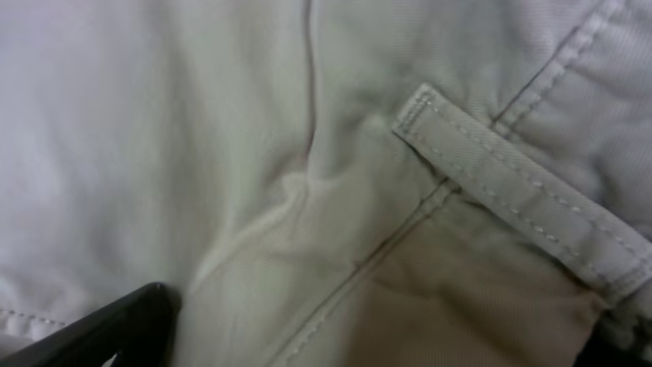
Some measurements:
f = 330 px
Is pixel column 169, row 325 less than 0.06 m out from the lens?
No
What's the distance to pixel column 549, row 346 from the camera position in meters?
0.07
what depth is pixel column 68, row 317 at
(in meters)
0.10
please estimate depth for pixel column 146, row 298
(in meters)
0.09
